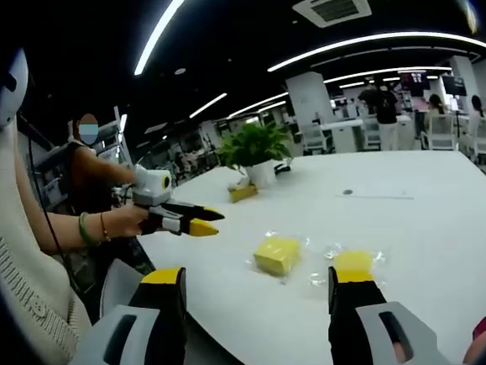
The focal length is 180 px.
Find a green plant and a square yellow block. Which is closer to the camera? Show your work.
Green plant: at (258, 144), depth ≈ 81.4 cm
Square yellow block: at (276, 256), depth ≈ 35.3 cm
Depths: 35.3 < 81.4
Closer: square yellow block
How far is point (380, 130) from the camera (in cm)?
213.0
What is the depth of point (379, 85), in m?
1.781
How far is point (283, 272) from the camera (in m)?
0.342
